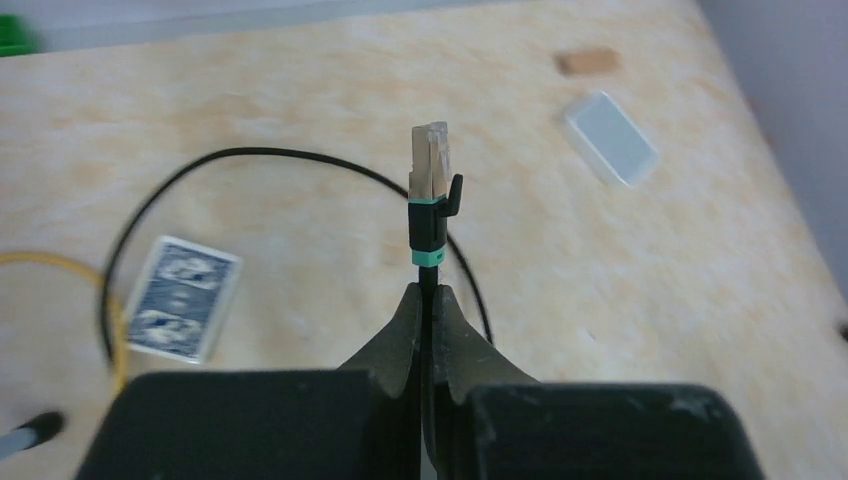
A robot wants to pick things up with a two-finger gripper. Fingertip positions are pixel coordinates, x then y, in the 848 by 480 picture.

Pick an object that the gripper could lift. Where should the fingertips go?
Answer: [[128, 287], [238, 317]]

